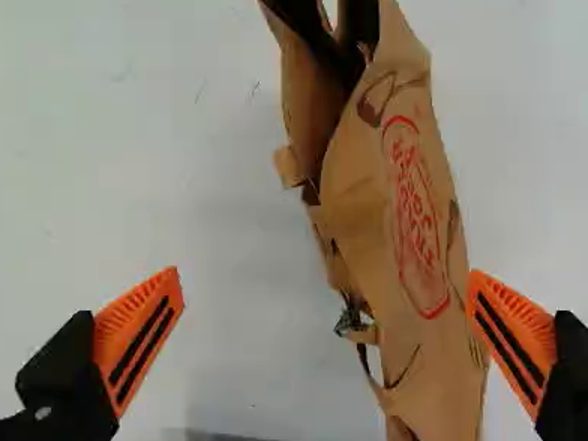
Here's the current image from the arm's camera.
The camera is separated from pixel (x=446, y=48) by 44.5 cm.
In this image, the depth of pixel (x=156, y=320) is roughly 16.2 cm.
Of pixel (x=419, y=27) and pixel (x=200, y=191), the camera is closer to pixel (x=419, y=27).
